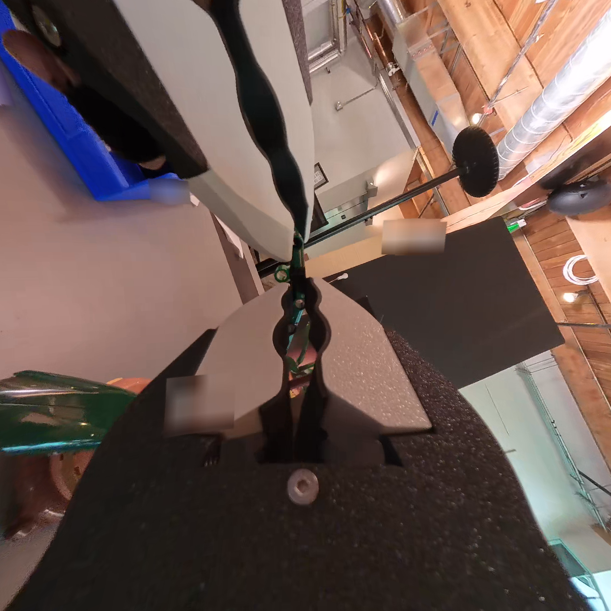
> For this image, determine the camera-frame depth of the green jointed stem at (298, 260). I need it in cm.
About 12.5 centimeters.
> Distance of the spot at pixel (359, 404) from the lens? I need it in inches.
About 2.7 inches.
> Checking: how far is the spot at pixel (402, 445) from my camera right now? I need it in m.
About 0.060 meters.
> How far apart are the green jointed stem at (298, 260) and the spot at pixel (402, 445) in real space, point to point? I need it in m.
About 0.088 meters.
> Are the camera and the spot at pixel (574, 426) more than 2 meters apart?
Yes.
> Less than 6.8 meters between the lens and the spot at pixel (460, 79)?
Yes.
